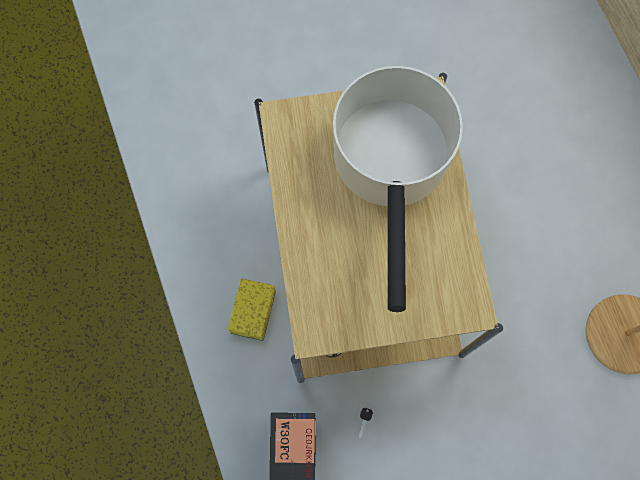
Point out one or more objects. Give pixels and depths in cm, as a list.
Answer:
- pot (395,145): 107.8 cm

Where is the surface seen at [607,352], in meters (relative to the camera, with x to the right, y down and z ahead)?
(0.480, 0.188, 1.259)

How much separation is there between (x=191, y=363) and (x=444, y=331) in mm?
471

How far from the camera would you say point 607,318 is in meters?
1.275

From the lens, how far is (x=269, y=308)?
126.2 centimetres

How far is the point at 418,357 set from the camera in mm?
1263

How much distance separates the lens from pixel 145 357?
201.1 centimetres

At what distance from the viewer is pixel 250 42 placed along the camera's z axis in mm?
1437

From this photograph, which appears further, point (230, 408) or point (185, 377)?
point (185, 377)

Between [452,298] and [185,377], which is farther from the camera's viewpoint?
[185,377]

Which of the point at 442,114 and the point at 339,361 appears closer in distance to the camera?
the point at 442,114

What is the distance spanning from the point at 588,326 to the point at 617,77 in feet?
1.591

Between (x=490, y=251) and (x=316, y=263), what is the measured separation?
419mm

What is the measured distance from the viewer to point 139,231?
2.108 m

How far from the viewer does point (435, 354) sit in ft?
4.147

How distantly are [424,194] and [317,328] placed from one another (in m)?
0.236

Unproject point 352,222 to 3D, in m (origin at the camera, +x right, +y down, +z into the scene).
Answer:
(0.045, -0.024, 1.051)

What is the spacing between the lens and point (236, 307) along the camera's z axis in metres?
1.257
